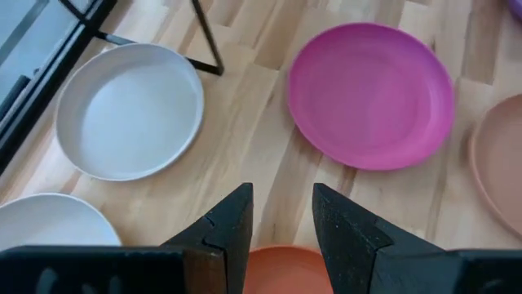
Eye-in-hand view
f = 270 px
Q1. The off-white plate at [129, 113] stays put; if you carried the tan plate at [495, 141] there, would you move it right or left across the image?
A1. Left

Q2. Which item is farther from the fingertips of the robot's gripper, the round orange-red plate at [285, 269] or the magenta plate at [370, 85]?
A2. The magenta plate

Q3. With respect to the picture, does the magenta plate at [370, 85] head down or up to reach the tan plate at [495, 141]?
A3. Down

